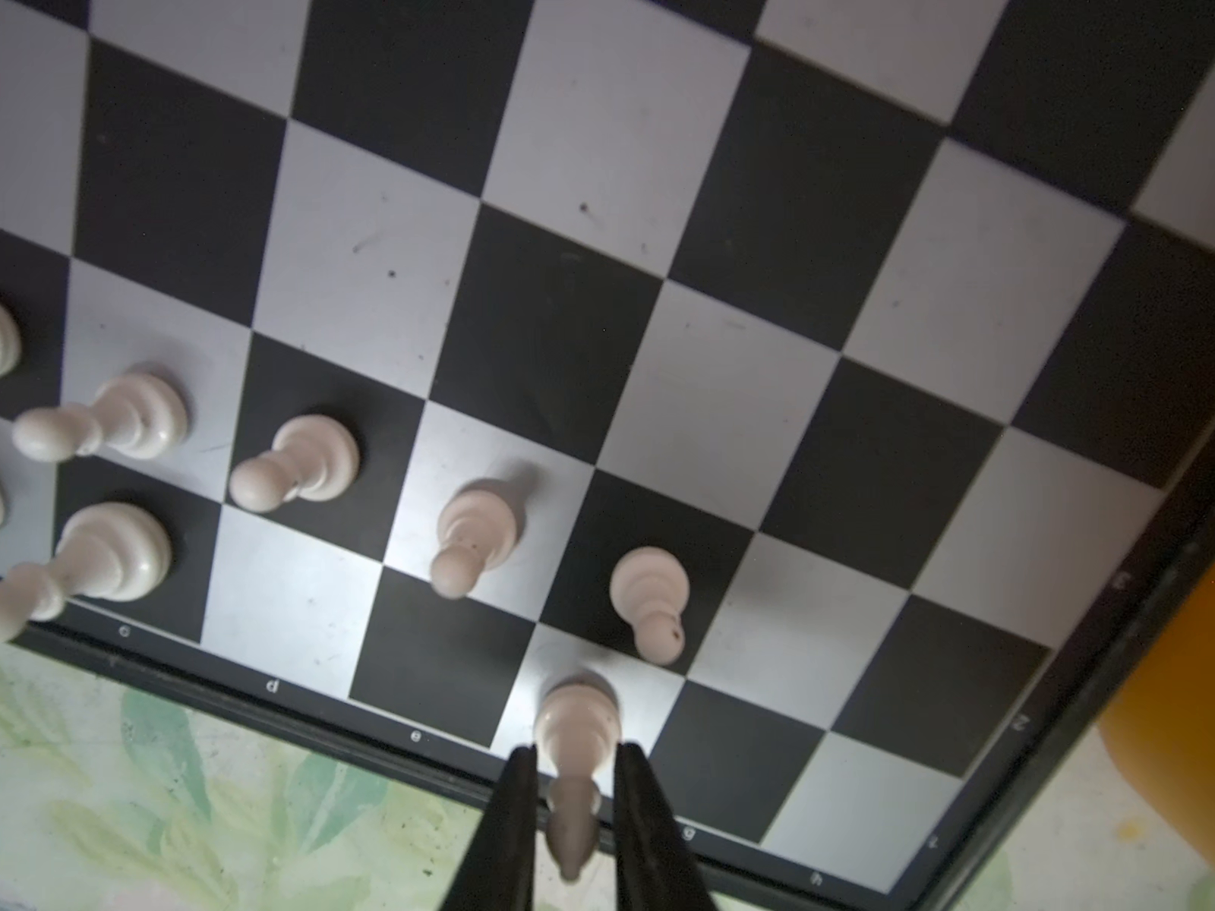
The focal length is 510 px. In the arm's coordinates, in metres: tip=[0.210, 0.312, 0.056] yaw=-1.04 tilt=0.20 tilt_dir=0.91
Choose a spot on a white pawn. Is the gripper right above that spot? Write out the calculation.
White pawn: at (307, 466)
Where the gripper would land: (568, 772)
Gap right in the image ≈ -0.048 m
Gap up in the image ≈ 0.051 m
Image right, in the arm's axes = (cos(yaw), sin(yaw)) = (cos(-1.04), sin(-1.04)) = (0.506, -0.862)
Image up, in the arm's axes = (-sin(yaw), cos(yaw)) = (0.862, 0.506)
Move = gap right × image right + gap up × image up = -0.048 × (0.506, -0.862) + 0.051 × (0.862, 0.506) = (0.020, 0.067) m
Goal = tip + move = (0.210, 0.312) + (0.020, 0.067) = (0.230, 0.379) m
Distance to move = √(0.020² + 0.067²) = 0.070 m
Lined up (within 0.02 m)? 0.070 ≥ 0.02, so no
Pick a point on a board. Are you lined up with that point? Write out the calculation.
Board: at (818, 292)
Where the gripper would land: (568, 772)
Gap right in the image ≈ 0.045 m
Gap up in the image ≈ 0.079 m
Image right, in the arm's axes = (cos(yaw), sin(yaw)) = (cos(-1.04), sin(-1.04)) = (0.506, -0.862)
Image up, in the arm's axes = (-sin(yaw), cos(yaw)) = (0.862, 0.506)
Move = gap right × image right + gap up × image up = 0.045 × (0.506, -0.862) + 0.079 × (0.862, 0.506) = (0.091, 0.001) m
Goal = tip + move = (0.210, 0.312) + (0.091, 0.001) = (0.301, 0.313) m
Distance to move = √(0.091² + 0.001²) = 0.091 m
Lined up (within 0.02 m)? 0.091 ≥ 0.02, so no
